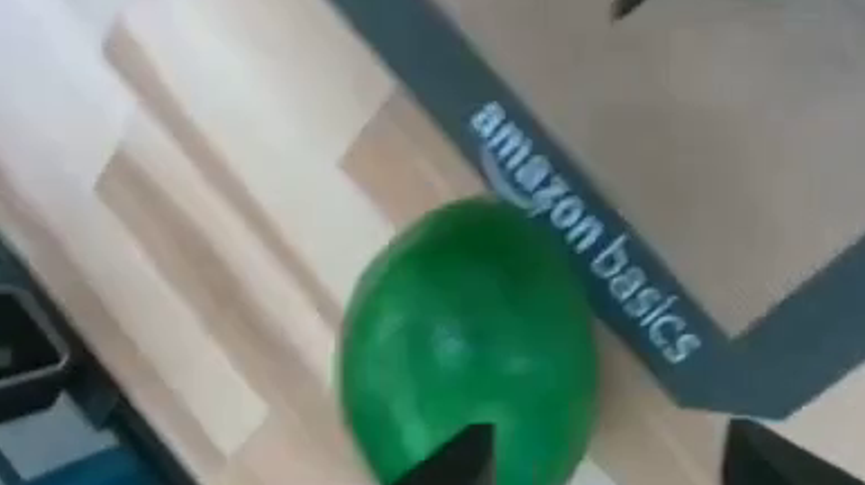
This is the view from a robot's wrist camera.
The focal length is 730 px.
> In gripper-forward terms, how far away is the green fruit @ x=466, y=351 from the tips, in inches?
2.4 inches
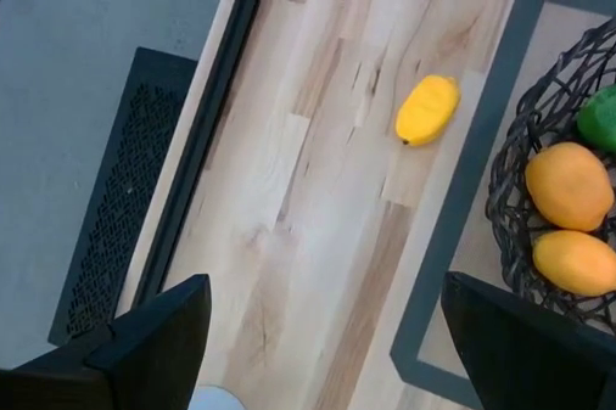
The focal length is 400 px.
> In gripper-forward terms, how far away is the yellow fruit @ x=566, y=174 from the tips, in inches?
8.5 inches
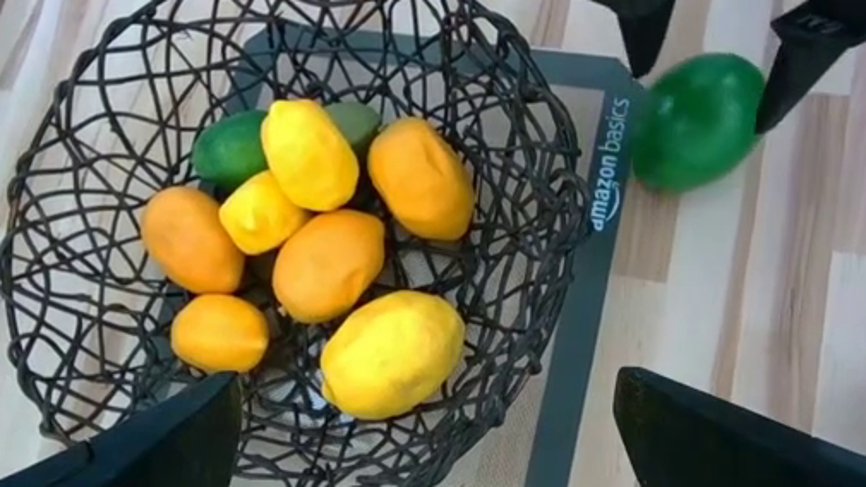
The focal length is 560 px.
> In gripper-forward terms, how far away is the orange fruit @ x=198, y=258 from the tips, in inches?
9.2 inches
